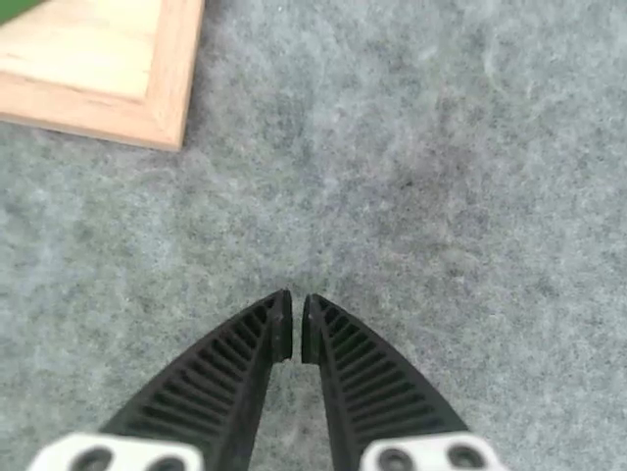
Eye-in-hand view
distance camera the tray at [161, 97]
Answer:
It's 12.4 cm away.
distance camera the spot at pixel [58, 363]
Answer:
It's 12.2 cm away.
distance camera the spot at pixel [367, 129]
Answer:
It's 14.3 cm away.
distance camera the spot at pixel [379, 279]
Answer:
It's 14.4 cm away.
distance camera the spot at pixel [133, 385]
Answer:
It's 12.6 cm away.
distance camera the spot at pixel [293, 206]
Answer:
It's 13.7 cm away.
